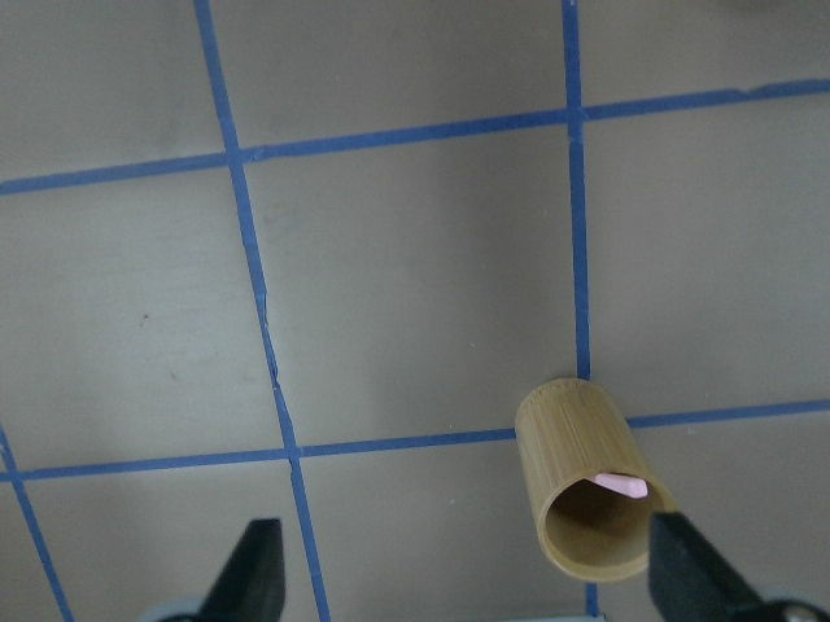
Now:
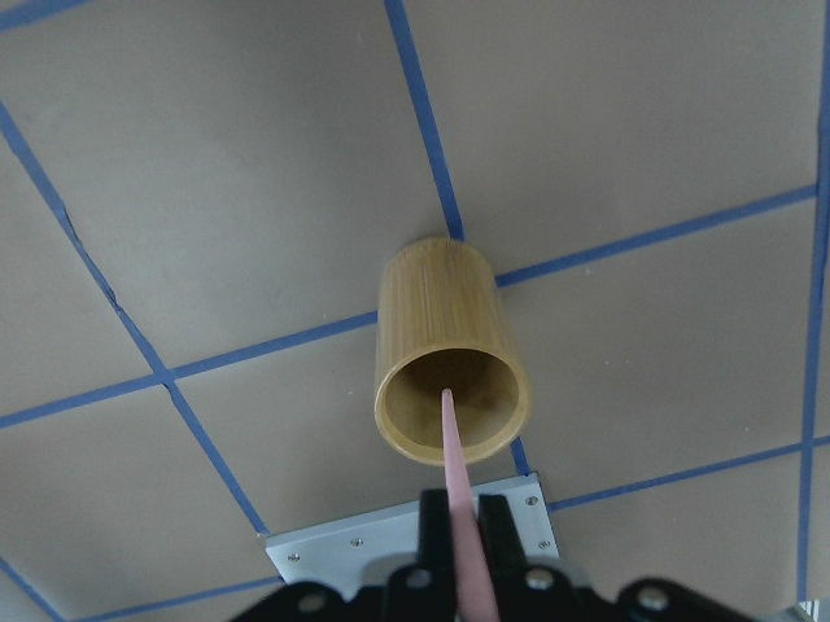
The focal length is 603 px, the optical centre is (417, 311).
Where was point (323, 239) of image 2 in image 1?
[469, 361]
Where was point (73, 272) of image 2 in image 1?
[250, 347]
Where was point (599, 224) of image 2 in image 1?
[706, 395]
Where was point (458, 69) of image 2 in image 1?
[616, 249]
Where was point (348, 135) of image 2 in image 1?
[514, 282]
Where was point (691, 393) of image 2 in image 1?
[761, 566]
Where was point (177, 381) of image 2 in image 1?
[301, 459]
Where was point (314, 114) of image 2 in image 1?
[492, 261]
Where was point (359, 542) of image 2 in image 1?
out of view
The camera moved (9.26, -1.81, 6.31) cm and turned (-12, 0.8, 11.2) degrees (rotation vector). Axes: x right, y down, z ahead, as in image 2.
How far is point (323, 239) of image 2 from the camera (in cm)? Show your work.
In image 1: (469, 361)
Lens distortion: small
With the camera's turn undone = (469, 361) rotated by (12, -0.8, -11.2) degrees = (457, 225)
Shift in x = 457 − 323 = 134 px
Pixels from centre = 457 − 417 = 40 px
Depth = (focal length × move right − pixels from centre × move ahead) ÷ shift = (603 × 9.26 − 40 × 6.31) ÷ 134 = (5583.78 − 252.4) ÷ 134 = 5331.38 ÷ 134 = 39.8 cm
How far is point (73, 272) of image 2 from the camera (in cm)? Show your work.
In image 1: (250, 347)
Lens distortion: small
With the camera's turn undone = (250, 347) rotated by (12, -0.8, -11.2) degrees = (238, 254)
Shift in x = 238 − 73 = 165 px
Pixels from centre = 238 − 417 = -179 px
Depth = (focal length × move right − pixels from centre × move ahead) ÷ shift = (603 × 9.26 − (-179) × 6.31) ÷ 165 = (5583.78 − (-1129.49)) ÷ 165 = 6713.27 ÷ 165 = 40.7 cm
